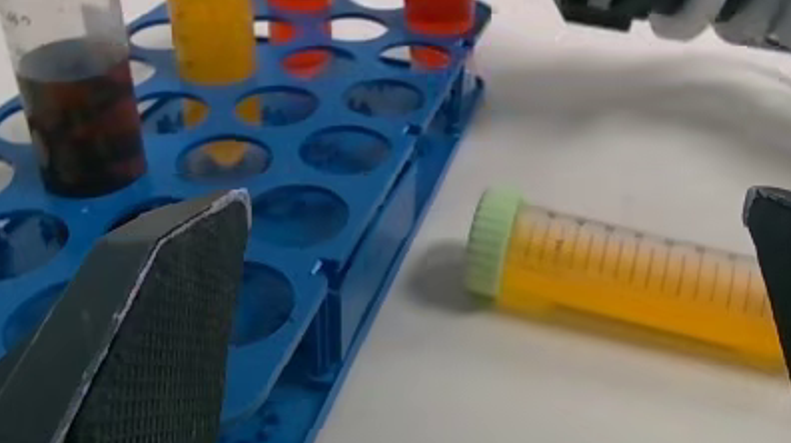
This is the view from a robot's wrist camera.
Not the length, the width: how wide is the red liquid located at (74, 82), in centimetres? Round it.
approximately 3 centimetres
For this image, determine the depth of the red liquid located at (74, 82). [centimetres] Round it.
approximately 20 centimetres
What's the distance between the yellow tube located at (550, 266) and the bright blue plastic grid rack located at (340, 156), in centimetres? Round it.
approximately 7 centimetres
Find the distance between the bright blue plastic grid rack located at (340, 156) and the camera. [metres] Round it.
approximately 0.25 metres
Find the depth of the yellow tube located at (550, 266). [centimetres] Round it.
approximately 25 centimetres
